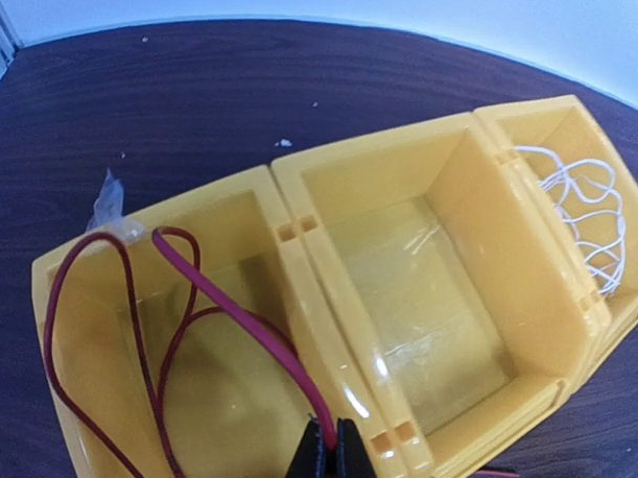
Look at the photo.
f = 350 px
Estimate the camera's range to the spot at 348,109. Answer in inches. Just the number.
10.7
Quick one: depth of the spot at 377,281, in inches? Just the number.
8.4
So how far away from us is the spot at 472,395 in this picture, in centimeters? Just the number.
18.8
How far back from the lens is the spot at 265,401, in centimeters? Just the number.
18.0
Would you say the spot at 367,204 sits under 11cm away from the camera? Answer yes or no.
No.
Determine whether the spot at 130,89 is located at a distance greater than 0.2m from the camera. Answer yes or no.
Yes.
